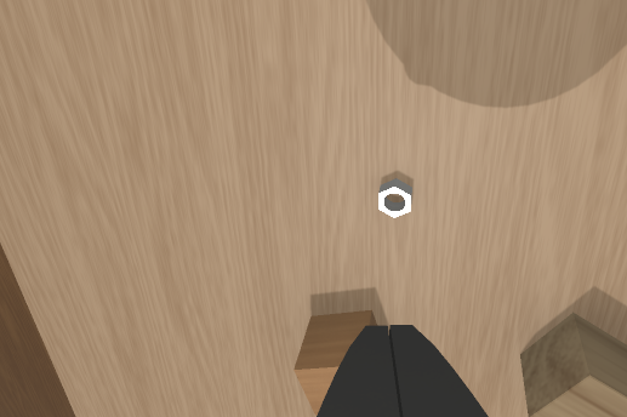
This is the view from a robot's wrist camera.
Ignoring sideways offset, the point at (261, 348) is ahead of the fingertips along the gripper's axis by 8.7 centimeters.
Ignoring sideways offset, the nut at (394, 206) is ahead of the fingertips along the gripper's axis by 8.1 centimeters.
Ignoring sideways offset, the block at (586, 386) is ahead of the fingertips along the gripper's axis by 3.1 centimeters.
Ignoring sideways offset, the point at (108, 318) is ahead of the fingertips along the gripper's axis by 10.3 centimeters.
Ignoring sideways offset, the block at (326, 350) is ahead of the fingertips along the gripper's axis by 6.0 centimeters.
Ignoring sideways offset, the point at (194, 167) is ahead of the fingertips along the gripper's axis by 10.1 centimeters.
